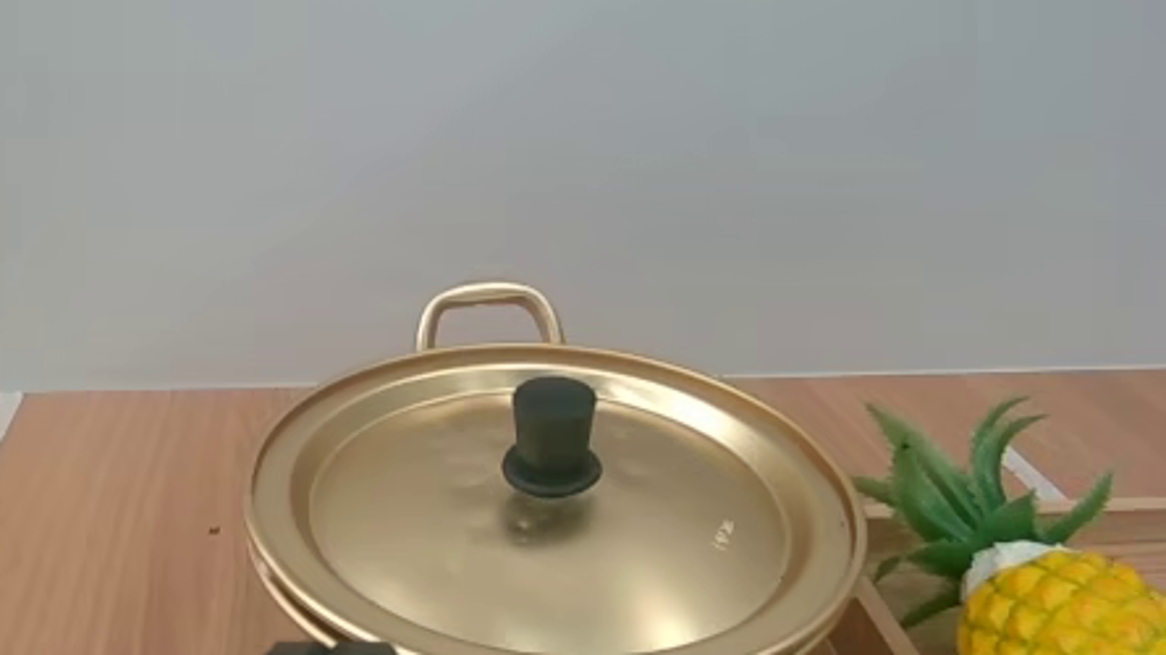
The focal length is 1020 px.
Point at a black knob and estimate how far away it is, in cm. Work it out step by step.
Position in the image: (546, 465)
Edges: (552, 378), (552, 496)
Size in pixels = 496 − 378 = 118 px
Real size ≈ 3.3 cm
Depth = focal length × real size ÷ size in pixels = 1020 × 3.3 ÷ 118 = 28.5 cm
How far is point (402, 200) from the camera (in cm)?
44.9
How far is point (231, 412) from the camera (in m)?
0.471
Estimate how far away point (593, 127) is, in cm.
43.8
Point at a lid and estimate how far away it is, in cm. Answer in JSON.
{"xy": [512, 512], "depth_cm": 27.3}
